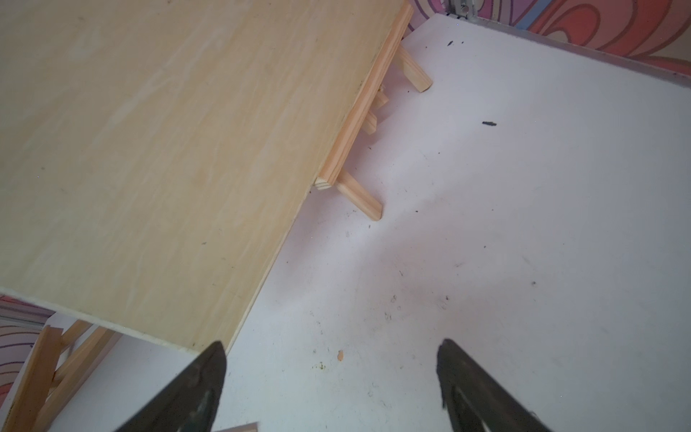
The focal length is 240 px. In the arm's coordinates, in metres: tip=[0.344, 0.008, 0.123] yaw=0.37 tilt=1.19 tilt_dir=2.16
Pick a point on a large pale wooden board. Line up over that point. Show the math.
Large pale wooden board: pixel (174, 108)
Spot straight below the gripper: (412, 386)
Error right in the image ≈ -0.082 m
Error up in the image ≈ 0.129 m
Image right, in the arm's axes = (cos(yaw), sin(yaw)) = (cos(0.37), sin(0.37)) = (0.932, 0.362)
Image up, in the arm's axes = (-sin(yaw), cos(yaw)) = (-0.362, 0.932)
Move = error right × image right + error up × image up = -0.082 × (0.932, 0.362) + 0.129 × (-0.362, 0.932) = (-0.123, 0.091) m
Target = tip + move = (0.344, 0.008) + (-0.123, 0.091) = (0.221, 0.099) m
Distance to move = √((-0.123)² + 0.091²) = 0.153 m
Lined up before moving (within 0.02 m)? 0.153 ≥ 0.02, so no
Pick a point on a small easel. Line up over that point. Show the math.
Small easel: pixel (334, 176)
Spot straight below the gripper: (412, 386)
Error right in the image ≈ -0.019 m
Error up in the image ≈ 0.136 m
Image right, in the arm's axes = (cos(yaw), sin(yaw)) = (cos(0.37), sin(0.37)) = (0.932, 0.362)
Image up, in the arm's axes = (-sin(yaw), cos(yaw)) = (-0.362, 0.932)
Move = error right × image right + error up × image up = -0.019 × (0.932, 0.362) + 0.136 × (-0.362, 0.932) = (-0.067, 0.120) m
Target = tip + move = (0.344, 0.008) + (-0.067, 0.120) = (0.277, 0.128) m
Distance to move = √((-0.067)² + 0.120²) = 0.137 m
Lined up before moving (within 0.02 m)? 0.137 ≥ 0.02, so no
